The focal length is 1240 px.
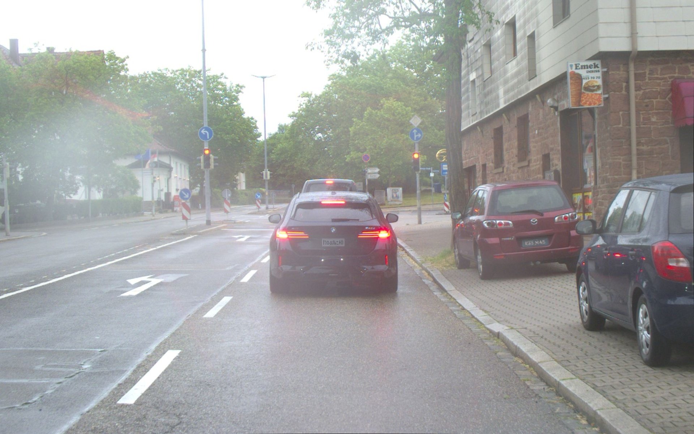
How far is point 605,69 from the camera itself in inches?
927

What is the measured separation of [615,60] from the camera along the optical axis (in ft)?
78.1

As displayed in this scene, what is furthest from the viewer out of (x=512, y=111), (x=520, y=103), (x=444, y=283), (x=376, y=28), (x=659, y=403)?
(x=512, y=111)

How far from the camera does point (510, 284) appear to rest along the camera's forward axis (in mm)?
18974

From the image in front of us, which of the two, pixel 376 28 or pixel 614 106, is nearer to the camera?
pixel 614 106

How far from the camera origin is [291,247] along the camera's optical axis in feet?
57.2

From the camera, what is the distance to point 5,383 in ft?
32.6

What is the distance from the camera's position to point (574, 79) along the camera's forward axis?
27228 mm

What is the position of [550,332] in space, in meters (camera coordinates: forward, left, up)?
(12.35, -2.06, -1.19)

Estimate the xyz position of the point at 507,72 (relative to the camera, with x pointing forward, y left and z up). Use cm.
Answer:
(3485, -458, 392)

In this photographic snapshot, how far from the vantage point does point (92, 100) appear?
7662 centimetres

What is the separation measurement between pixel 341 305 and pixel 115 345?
553 centimetres

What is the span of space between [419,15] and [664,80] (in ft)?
16.4

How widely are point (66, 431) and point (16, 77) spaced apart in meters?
70.2

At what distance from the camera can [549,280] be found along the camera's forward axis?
19000mm

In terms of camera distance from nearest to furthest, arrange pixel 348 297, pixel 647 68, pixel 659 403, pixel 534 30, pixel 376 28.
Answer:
pixel 659 403 < pixel 348 297 < pixel 647 68 < pixel 376 28 < pixel 534 30

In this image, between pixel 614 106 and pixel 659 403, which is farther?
pixel 614 106

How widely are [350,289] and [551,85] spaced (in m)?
13.0

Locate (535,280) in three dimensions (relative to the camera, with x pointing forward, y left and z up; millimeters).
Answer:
(19156, -2950, -1045)

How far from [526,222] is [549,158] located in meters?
11.6

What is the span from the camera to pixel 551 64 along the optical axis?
28551 millimetres

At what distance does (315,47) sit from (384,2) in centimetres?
245
